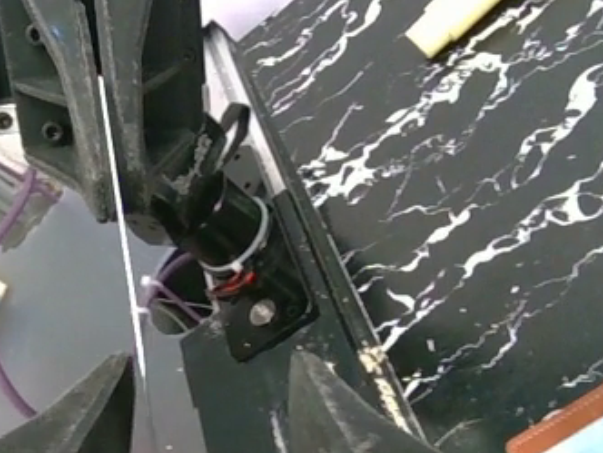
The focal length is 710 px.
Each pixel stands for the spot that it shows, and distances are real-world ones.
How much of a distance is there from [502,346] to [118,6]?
0.919ft

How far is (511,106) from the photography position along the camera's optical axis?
473 millimetres

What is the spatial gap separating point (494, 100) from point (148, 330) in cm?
30.8

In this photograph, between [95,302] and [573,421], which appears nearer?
[573,421]

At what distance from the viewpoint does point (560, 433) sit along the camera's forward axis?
34.0 centimetres

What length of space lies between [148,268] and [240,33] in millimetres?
296

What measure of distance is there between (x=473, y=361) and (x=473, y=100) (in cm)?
18.7

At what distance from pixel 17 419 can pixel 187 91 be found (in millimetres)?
485

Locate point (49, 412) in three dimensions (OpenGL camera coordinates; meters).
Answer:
(-0.038, -0.028, -0.103)

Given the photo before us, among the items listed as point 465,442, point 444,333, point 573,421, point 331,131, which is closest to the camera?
point 573,421

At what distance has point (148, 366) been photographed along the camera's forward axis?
0.54 meters

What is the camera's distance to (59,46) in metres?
0.18

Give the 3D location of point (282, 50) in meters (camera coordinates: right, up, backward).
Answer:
(-0.019, 0.160, -0.664)

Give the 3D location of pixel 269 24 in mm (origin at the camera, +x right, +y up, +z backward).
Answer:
(-32, 193, -702)

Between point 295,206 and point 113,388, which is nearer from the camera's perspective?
point 113,388

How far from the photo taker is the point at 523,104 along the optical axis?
1.536ft

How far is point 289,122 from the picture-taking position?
1.968 ft

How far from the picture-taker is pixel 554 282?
39.0 cm

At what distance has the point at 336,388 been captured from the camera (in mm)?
121

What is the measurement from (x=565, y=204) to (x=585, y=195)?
0.036 ft

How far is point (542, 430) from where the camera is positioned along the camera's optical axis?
13.64 inches

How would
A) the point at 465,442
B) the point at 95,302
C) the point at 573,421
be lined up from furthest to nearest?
the point at 95,302 → the point at 465,442 → the point at 573,421

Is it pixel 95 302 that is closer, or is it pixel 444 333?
pixel 444 333
